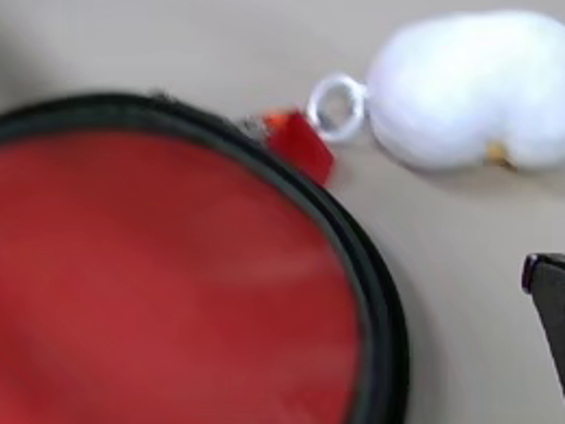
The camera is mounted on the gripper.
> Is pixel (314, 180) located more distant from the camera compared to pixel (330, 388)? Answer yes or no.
Yes.
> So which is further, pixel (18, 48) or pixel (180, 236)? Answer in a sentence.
Of pixel (18, 48) and pixel (180, 236), the camera is farther from pixel (18, 48).
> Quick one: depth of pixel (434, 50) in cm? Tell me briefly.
The camera sees pixel (434, 50) at a depth of 26 cm.
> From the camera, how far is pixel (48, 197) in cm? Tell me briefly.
The camera depth at pixel (48, 197) is 25 cm.
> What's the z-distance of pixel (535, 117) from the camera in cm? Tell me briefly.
The camera is separated from pixel (535, 117) by 25 cm.
